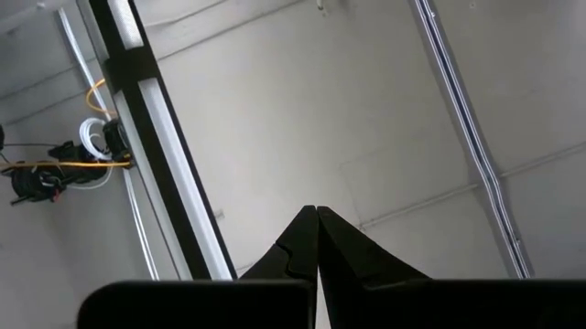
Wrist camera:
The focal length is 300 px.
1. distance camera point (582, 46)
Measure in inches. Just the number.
27.8
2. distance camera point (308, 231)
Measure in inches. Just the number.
3.3
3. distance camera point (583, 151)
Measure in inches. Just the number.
27.7
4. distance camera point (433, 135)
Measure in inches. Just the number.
32.6
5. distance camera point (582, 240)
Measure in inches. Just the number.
28.7
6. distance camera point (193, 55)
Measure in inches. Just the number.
42.2
